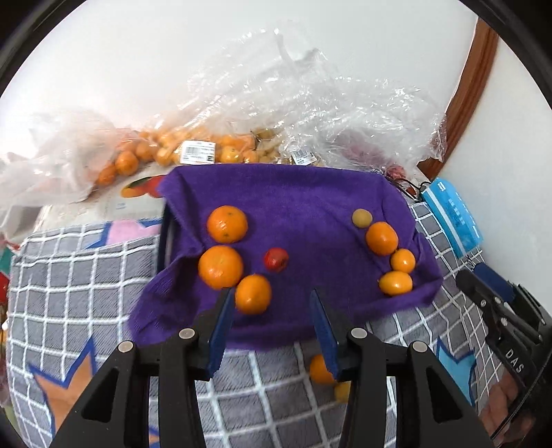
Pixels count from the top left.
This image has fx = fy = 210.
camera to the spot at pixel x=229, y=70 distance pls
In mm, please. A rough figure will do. Approximately 220 mm
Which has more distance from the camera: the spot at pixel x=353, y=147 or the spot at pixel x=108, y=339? The spot at pixel x=353, y=147
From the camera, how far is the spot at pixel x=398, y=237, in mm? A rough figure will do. Approximately 268 mm
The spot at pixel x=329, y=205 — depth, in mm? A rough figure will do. Approximately 290 mm
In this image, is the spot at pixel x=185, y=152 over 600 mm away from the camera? No
